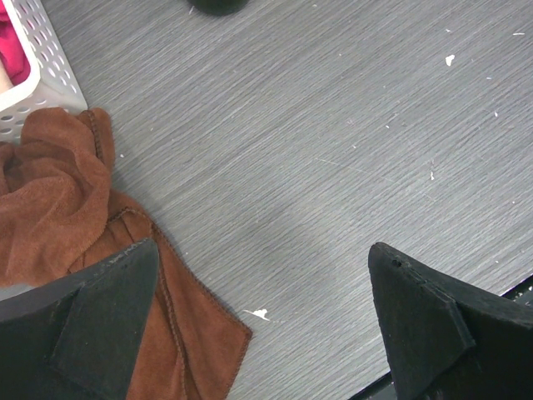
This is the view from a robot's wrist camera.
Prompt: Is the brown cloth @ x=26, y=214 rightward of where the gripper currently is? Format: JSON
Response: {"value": false}

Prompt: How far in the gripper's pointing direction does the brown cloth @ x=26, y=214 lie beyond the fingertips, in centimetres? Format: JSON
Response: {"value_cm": 7.9}

